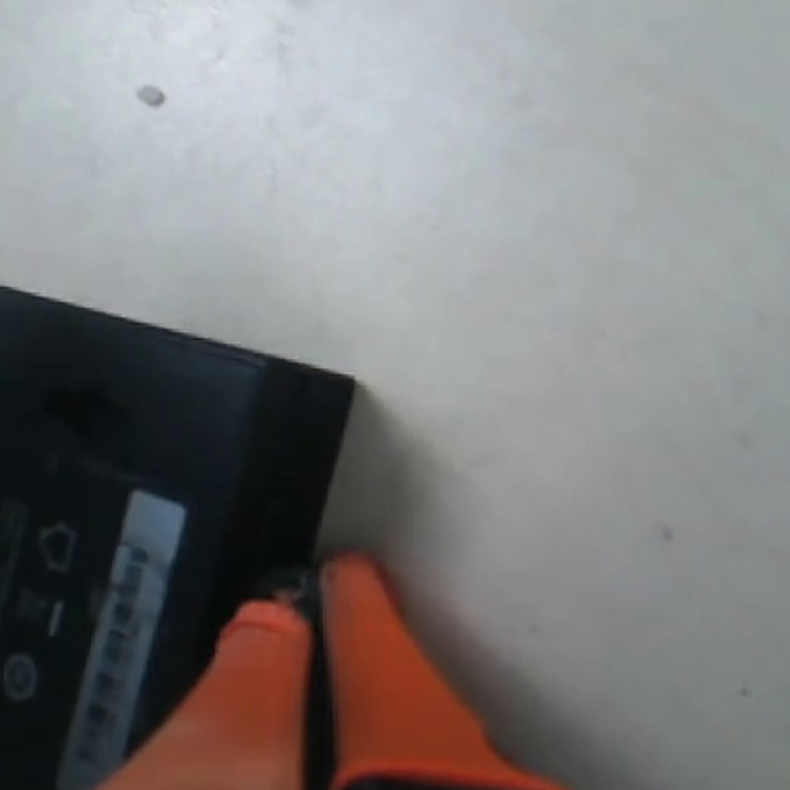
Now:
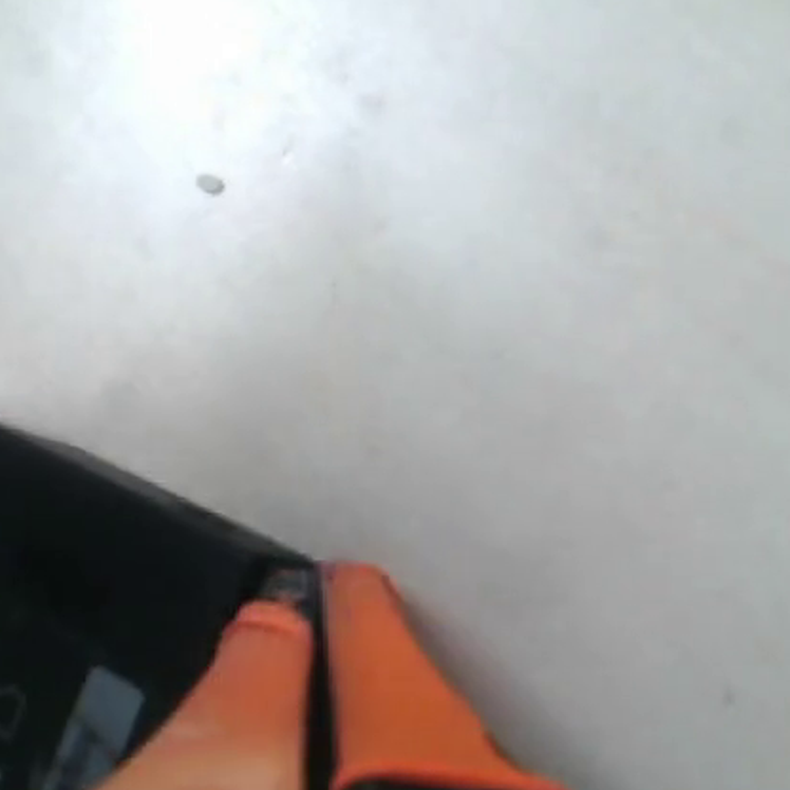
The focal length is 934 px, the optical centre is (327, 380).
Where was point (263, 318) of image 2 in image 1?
[207, 220]
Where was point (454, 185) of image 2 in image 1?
[381, 67]
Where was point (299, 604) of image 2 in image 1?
on the gripper
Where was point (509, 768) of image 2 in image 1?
on the gripper
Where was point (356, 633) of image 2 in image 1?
on the gripper
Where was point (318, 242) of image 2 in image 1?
[255, 140]
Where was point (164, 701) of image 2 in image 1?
moved
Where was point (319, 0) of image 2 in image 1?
out of view
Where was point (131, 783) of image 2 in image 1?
on the gripper
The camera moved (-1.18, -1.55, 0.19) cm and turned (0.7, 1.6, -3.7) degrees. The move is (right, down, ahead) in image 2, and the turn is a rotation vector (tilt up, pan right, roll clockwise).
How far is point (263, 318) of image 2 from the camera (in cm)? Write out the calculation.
Match in image 1: (207, 220)
Lens distortion: small
Without the rotation = (207, 220) rotated by (-0.7, -1.6, 3.7) degrees = (191, 223)
Parallax in y = 223 - 318 = -95 px
Pixels from centre = 223 - 380 = -157 px
Depth = (focal length * move down - pixels from centre * move ahead) / parallax = (934 * (-1.55) - (-157) * 0.19) / (-95) = (-1447.7 - (-29.83)) / (-95) = -1417.87 / (-95) = 14.9 cm
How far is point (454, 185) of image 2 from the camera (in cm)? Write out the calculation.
Match in image 1: (381, 67)
Lens distortion: small
Without the rotation = (381, 67) rotated by (-0.7, -1.6, 3.7) degrees = (374, 83)
Parallax in y = 83 - 185 = -102 px
Pixels from centre = 83 - 380 = -297 px
Depth = (focal length * move down - pixels from centre * move ahead) / parallax = (934 * (-1.55) - (-297) * 0.19) / (-102) = (-1447.7 - (-56.43)) / (-102) = -1391.27 / (-102) = 13.6 cm
